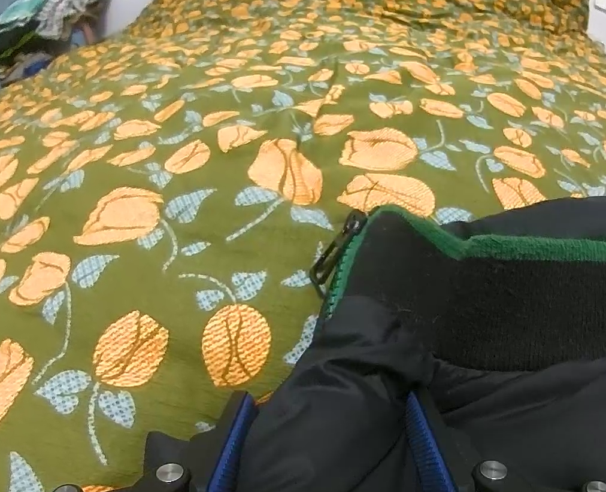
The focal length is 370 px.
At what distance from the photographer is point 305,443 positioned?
0.085m

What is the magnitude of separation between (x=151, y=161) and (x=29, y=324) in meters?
0.122

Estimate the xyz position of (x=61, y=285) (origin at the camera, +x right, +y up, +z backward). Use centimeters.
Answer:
(-10.8, -1.3, -13.9)

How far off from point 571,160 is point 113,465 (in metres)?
0.317

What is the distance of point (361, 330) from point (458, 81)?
1.024 ft

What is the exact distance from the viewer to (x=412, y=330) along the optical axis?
0.356 feet

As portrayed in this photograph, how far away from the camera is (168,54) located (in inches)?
21.65

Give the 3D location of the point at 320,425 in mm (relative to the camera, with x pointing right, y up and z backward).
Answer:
(4, -47, -88)

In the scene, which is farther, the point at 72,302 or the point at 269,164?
the point at 269,164

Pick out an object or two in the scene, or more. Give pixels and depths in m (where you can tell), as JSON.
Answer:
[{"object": "jacket", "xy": [600, 403]}, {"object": "bed", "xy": [235, 164], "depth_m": 0.202}]

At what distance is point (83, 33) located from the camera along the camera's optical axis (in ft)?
4.752

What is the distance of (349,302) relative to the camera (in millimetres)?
114

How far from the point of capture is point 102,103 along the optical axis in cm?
35.3

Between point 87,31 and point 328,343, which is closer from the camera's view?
point 328,343

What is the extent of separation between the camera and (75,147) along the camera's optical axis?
0.834 ft

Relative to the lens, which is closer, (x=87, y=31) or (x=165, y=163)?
(x=165, y=163)

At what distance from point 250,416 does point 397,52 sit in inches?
16.62

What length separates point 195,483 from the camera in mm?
66
